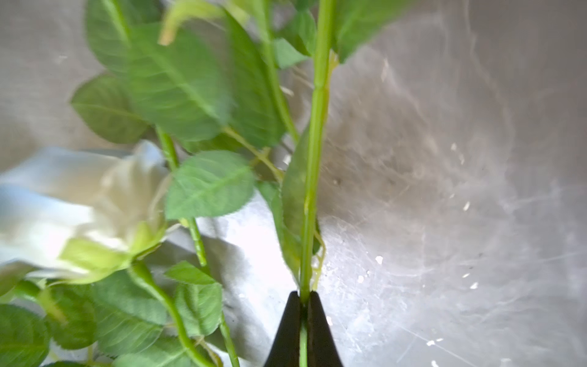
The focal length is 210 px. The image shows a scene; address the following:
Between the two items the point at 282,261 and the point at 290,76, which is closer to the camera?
the point at 290,76

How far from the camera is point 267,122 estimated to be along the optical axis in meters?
0.109

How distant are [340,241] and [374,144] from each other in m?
0.060

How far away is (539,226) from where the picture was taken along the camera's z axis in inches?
4.90

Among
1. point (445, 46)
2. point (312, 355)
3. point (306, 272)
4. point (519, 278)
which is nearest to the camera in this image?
point (312, 355)

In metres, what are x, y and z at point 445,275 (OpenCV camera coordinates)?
(0.095, 0.055, 0.135)

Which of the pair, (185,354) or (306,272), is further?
(185,354)

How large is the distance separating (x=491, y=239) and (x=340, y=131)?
4.45 inches

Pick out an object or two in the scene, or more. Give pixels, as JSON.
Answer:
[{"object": "single green stem", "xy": [312, 159]}]

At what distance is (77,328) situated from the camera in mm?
126

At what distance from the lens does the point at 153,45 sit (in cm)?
9.0

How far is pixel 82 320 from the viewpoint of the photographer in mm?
128

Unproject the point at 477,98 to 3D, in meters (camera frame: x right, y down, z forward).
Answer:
(0.096, -0.044, 0.112)

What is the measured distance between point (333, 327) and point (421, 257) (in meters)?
0.077

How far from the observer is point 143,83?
0.092 m

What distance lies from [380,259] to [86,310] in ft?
0.626

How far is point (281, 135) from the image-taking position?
0.383ft

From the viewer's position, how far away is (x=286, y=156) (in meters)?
0.123
